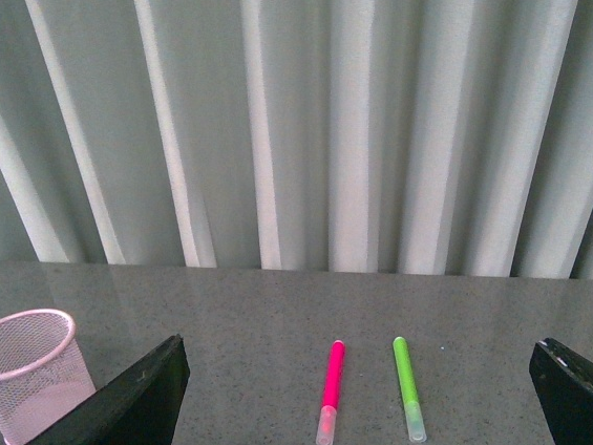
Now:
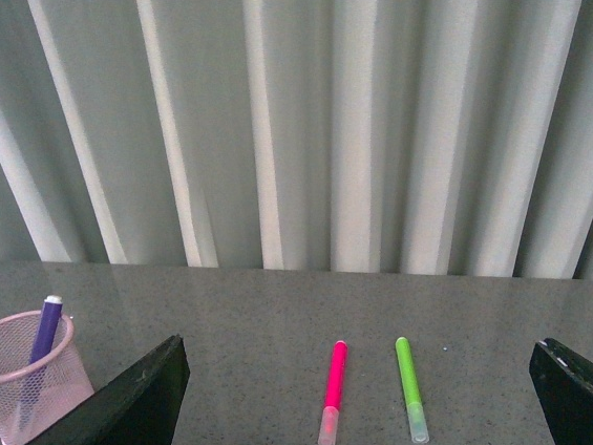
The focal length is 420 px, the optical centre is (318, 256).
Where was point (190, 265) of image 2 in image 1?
[188, 265]
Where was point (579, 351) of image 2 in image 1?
[577, 350]
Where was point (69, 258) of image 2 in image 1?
[67, 259]
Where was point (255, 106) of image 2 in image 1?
[253, 107]
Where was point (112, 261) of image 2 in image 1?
[111, 262]
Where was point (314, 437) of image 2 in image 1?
[312, 436]
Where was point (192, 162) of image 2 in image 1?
[190, 162]
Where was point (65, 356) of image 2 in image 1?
[66, 354]
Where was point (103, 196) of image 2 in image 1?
[101, 197]
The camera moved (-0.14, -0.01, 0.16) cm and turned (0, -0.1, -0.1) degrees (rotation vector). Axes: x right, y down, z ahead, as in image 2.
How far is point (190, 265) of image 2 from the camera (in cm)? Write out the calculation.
Same point in image 1: (188, 265)
Lens distortion: small
Corrected for the turn = (188, 265) rotated by (0, 0.1, 0.1) degrees = (189, 265)
Disparity in x = 189 - 190 = -1 px, too small to triangulate
Estimated depth ≈ 67.6 cm
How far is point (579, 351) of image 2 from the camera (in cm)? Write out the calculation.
Same point in image 1: (577, 350)
Lens distortion: small
Corrected for the turn = (577, 350) rotated by (0, 0.1, 0.1) degrees = (578, 351)
Disparity in x = 578 - 579 = -1 px, too small to triangulate
Estimated depth ≈ 49.1 cm
